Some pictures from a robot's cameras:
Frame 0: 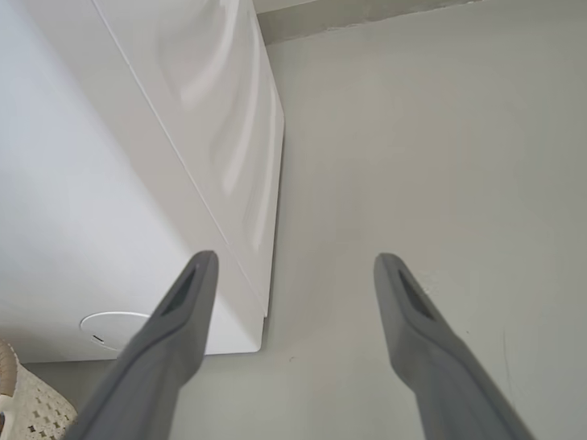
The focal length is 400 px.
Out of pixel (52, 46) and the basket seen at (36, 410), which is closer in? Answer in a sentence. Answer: It's pixel (52, 46).
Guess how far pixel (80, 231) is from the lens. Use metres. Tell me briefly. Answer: Somewhere near 0.256 m.
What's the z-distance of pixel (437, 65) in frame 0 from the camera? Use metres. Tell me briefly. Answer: Approximately 0.666 m.
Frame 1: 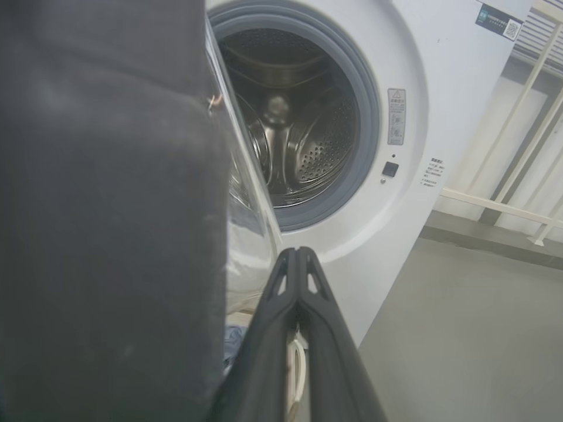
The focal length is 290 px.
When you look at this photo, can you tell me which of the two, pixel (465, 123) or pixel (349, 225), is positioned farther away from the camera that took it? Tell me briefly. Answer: Probably pixel (349, 225).
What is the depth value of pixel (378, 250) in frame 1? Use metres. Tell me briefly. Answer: Roughly 0.466 m.
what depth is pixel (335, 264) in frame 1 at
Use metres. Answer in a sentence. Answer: Its depth is about 0.483 m.
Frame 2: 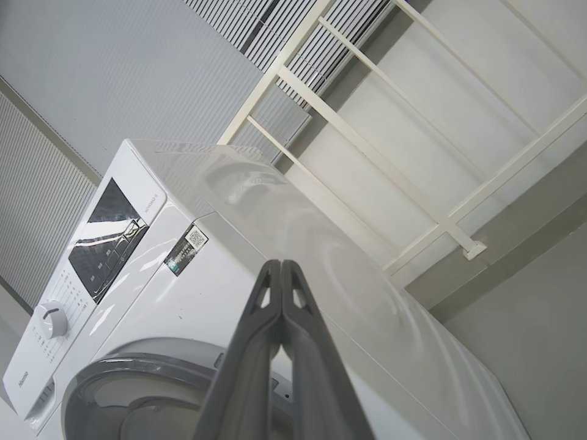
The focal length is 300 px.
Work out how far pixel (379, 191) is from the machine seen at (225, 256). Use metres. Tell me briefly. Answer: Approximately 0.855 m.
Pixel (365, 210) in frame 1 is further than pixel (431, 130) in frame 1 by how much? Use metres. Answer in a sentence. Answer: It's 0.090 m deeper.
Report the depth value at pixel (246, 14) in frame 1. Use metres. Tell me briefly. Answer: Looks like 0.331 m.
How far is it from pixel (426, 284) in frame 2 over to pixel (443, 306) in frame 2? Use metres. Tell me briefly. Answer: About 0.123 m.
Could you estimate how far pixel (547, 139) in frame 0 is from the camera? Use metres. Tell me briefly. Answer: Roughly 0.519 m.
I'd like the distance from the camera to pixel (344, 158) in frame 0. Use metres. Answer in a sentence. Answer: Pixel (344, 158) in frame 0 sits about 0.585 m away.
